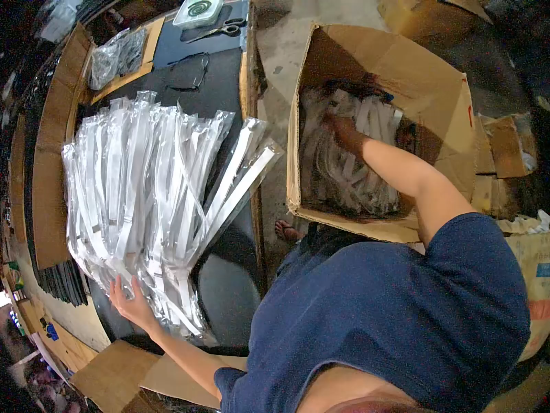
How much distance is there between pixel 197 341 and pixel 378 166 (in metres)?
0.731

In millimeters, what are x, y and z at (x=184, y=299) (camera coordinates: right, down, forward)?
(-272, 275, 541)

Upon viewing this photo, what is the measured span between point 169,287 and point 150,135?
1.377 ft

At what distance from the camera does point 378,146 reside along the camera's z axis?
1.134ft

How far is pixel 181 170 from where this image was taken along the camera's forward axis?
487mm

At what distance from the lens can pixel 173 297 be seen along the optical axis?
0.537m

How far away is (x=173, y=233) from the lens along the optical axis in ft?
1.633

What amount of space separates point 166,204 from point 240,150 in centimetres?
23.3

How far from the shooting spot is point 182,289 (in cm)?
53.0

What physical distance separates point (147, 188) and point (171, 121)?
0.184 m

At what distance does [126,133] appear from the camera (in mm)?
428

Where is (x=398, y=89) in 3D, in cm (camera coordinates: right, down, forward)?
(39.8, -38.2, 52.1)

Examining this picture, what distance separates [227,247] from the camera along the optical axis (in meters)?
0.540

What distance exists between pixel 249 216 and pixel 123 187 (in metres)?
0.341

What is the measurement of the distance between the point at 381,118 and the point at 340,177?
22.5 cm

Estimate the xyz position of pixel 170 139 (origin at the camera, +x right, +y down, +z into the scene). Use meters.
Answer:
(-0.268, -0.167, 0.471)

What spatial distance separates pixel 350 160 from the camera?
1.891 ft

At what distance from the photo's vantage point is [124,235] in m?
0.436
